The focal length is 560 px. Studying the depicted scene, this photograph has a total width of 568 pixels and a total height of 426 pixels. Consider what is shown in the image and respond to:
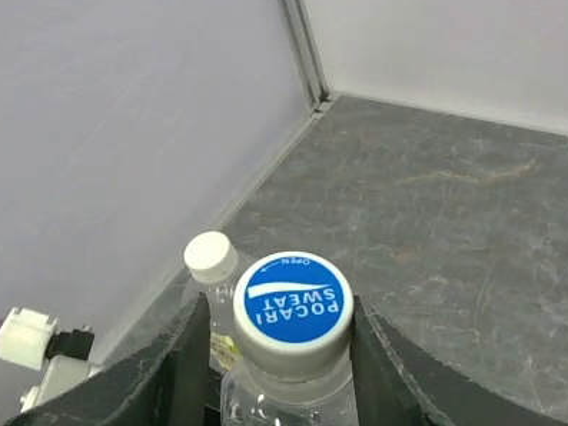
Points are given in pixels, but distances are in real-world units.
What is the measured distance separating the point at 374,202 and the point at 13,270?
1.507 feet

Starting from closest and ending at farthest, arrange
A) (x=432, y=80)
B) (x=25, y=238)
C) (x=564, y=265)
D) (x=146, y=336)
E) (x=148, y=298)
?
1. (x=564, y=265)
2. (x=25, y=238)
3. (x=146, y=336)
4. (x=148, y=298)
5. (x=432, y=80)

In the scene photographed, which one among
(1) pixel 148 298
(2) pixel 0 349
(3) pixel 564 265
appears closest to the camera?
(2) pixel 0 349

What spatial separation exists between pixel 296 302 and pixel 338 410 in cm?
4.1

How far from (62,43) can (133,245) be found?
0.285 meters

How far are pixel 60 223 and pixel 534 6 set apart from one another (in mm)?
633

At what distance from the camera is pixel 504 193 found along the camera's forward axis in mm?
701

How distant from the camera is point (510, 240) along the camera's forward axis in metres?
0.649

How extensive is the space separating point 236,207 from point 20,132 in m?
0.314

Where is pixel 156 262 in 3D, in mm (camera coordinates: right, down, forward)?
(-189, 74, 829)

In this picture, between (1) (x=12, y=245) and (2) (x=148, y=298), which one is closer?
(1) (x=12, y=245)

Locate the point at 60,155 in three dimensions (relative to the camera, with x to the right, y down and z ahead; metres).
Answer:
(-0.264, -0.068, 0.665)

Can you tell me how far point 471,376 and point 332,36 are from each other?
0.581 metres

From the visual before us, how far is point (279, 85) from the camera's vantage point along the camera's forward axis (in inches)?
36.91

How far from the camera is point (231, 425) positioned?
6.89 inches

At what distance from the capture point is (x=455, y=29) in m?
0.764

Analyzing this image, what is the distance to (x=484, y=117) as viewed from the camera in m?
0.809

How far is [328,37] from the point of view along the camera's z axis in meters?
0.913

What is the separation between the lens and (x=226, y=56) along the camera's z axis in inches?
32.60

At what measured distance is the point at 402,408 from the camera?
0.265 feet

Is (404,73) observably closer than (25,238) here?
No

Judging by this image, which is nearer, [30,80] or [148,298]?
[30,80]

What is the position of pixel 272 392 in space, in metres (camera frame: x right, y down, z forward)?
(-0.003, 0.048, 0.146)
